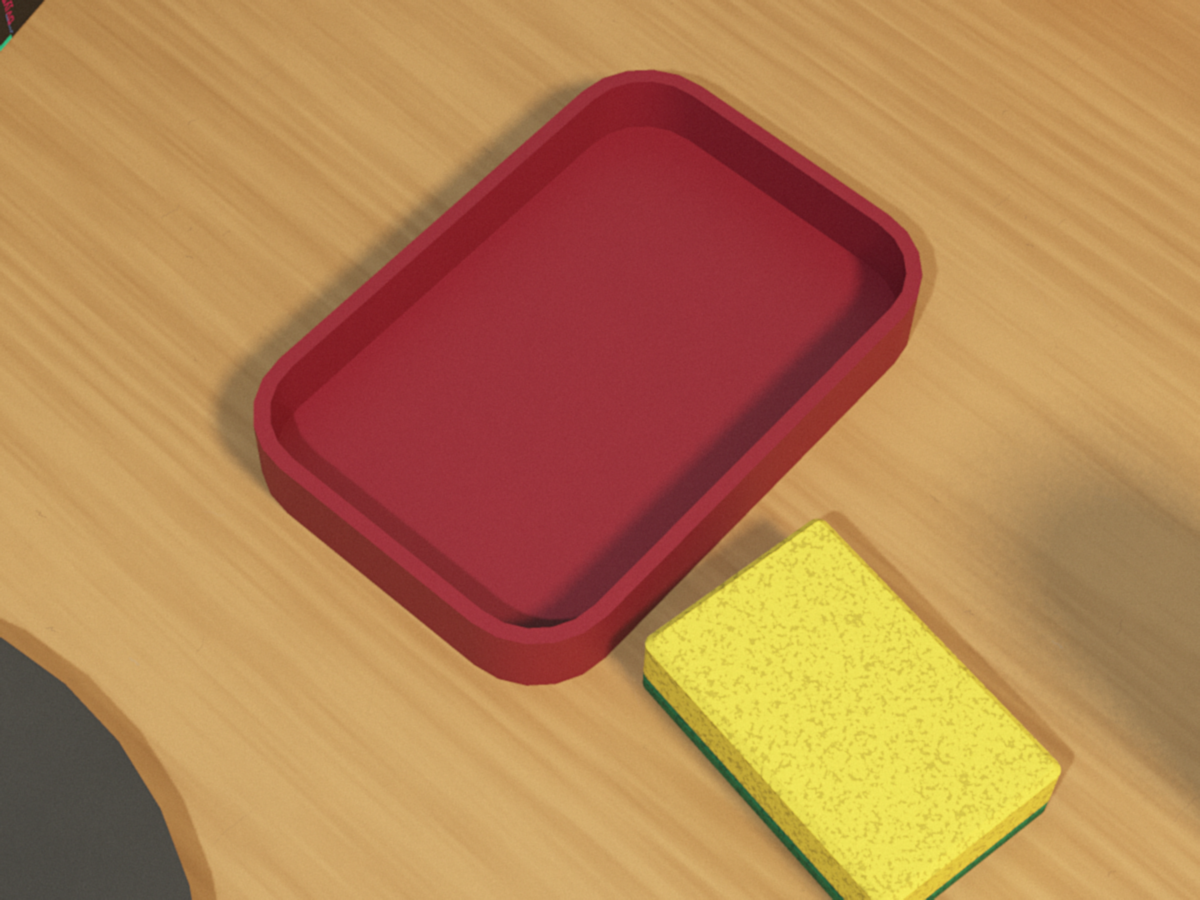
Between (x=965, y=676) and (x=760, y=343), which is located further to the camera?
(x=760, y=343)

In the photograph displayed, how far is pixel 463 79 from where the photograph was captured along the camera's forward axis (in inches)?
30.08

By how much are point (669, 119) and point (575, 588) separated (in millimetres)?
152

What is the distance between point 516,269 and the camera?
2.381 ft

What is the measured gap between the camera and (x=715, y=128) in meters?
0.736

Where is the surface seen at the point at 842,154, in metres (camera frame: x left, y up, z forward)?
(-0.070, 0.085, 0.752)

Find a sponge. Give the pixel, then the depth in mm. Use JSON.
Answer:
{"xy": [847, 723], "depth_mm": 631}

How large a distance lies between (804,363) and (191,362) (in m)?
0.167

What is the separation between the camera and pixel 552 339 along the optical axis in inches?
28.10

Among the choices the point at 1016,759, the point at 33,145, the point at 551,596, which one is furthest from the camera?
the point at 33,145

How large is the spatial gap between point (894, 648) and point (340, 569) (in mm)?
146

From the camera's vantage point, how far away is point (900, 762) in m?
0.626

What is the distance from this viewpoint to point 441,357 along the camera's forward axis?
71.0cm

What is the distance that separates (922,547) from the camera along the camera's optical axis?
2.249ft

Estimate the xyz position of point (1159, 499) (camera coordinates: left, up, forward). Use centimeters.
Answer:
(-14.9, -1.3, 69.4)

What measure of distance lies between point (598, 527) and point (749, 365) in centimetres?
6.6

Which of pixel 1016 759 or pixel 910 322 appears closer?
pixel 1016 759

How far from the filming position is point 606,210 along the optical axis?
737 mm
